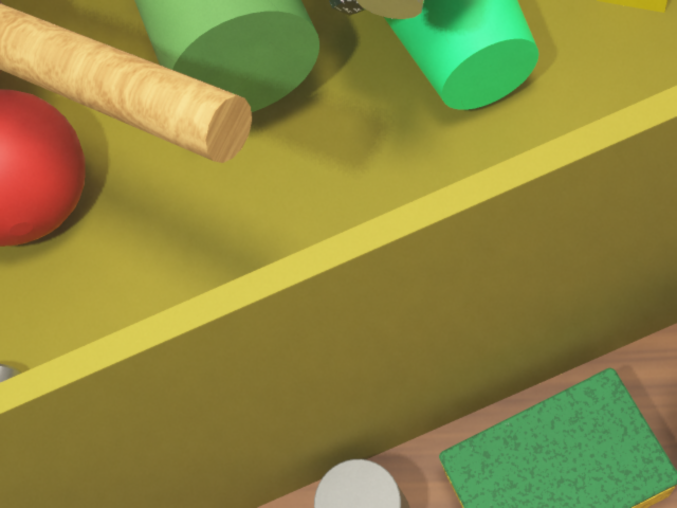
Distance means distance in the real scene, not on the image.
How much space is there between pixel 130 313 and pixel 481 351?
0.207m

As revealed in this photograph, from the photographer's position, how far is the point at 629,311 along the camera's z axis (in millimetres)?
455

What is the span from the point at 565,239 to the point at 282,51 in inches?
8.43

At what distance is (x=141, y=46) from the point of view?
61.4 cm

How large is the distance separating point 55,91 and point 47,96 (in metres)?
0.211

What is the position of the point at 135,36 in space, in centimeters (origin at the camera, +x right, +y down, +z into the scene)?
(-11.8, -12.7, 61.7)

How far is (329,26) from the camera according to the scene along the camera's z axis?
597 mm

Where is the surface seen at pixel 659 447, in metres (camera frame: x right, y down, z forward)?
(0.135, 0.081, 0.447)

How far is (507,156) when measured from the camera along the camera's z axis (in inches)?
21.54

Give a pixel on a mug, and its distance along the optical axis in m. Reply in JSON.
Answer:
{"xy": [235, 43], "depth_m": 0.497}

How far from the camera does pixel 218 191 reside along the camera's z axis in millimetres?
568

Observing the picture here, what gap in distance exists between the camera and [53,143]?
20.63 inches

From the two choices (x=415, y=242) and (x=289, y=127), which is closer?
(x=415, y=242)

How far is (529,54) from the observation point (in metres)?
0.521

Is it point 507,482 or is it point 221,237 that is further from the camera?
point 221,237

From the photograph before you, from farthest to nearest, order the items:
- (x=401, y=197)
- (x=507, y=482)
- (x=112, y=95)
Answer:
(x=401, y=197) → (x=507, y=482) → (x=112, y=95)

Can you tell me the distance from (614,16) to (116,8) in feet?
0.937

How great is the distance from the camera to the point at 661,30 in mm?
560
